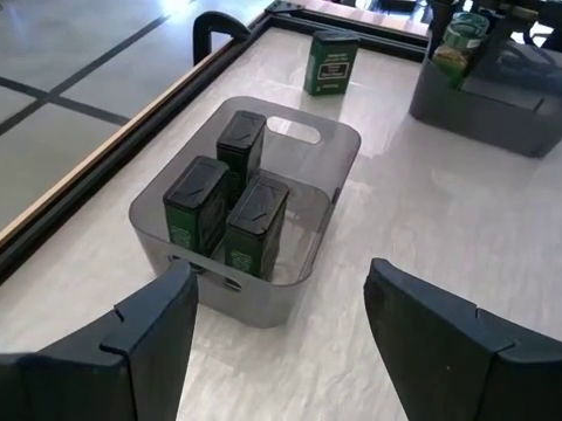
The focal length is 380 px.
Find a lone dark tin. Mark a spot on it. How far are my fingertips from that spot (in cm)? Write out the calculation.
Where the fingertips would meet: pixel (279, 280), depth ≈ 11.0 cm
Lone dark tin: pixel (331, 61), depth ≈ 51.5 cm
Forward = object depth − fingertip depth = 51.5 − 11.0 = 40.5 cm
Right of the fingertips ≈ 10.9 cm
Down from the fingertips ≈ -22.8 cm
Straight-line distance = √(forward² + right² + down²) = √(40.5² + 10.9² + (-22.8)²) = 47.7 cm
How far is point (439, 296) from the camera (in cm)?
8.0
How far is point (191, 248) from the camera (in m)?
0.309
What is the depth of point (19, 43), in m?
2.439
